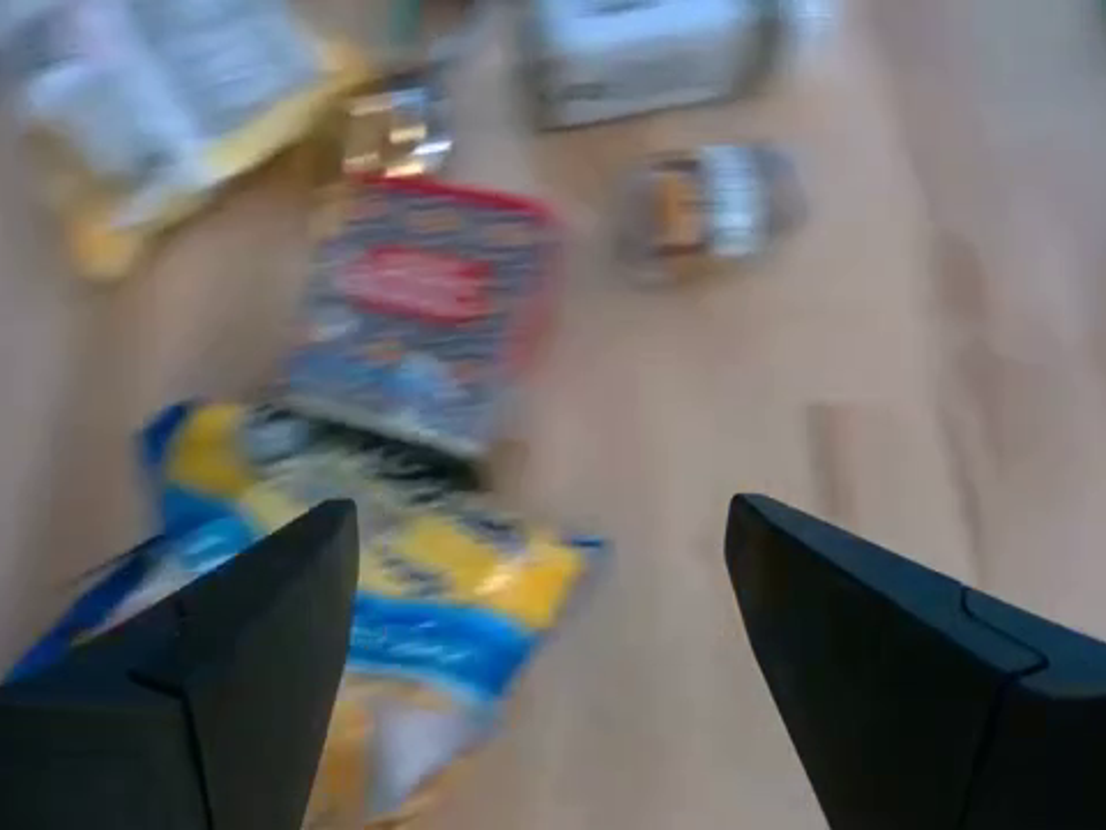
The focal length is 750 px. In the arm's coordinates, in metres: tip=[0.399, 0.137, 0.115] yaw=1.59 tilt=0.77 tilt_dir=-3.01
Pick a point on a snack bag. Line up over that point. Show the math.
Snack bag: pixel (167, 91)
Going straight down, the gripper lands at: (570, 638)
Error right in the picture ≈ -0.129 m
Error up in the picture ≈ 0.173 m
Picture right, in the arm's axes = (cos(yaw), sin(yaw)) = (cos(1.59), sin(1.59)) = (-0.019, 1.000)
Picture up, in the arm's axes = (-sin(yaw), cos(yaw)) = (-1.000, -0.019)
Move = error right * picture right + error up * picture up = -0.129 * (-0.019, 1.000) + 0.173 * (-1.000, -0.019) = (-0.171, -0.132) m
New position = tip + move = (0.399, 0.137) + (-0.171, -0.132) = (0.228, 0.005) m
Distance to move = sqrt((-0.171)^2 + (-0.132)^2) = 0.216 m
Lined up to begin with (within 0.02 m)? 0.216 >= 0.02, so no
